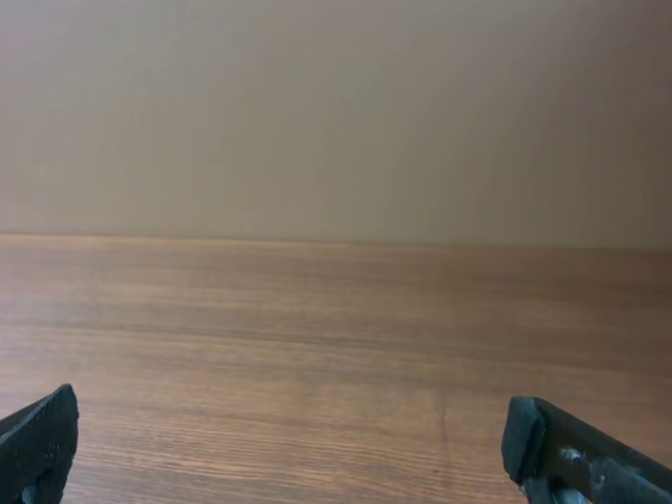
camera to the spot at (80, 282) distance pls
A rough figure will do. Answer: 21 inches
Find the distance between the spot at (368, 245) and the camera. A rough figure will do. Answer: 25 inches
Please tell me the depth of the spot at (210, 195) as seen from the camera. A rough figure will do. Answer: 24 inches
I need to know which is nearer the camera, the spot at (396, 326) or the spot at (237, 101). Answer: the spot at (396, 326)
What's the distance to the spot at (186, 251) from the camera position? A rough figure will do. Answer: 24 inches
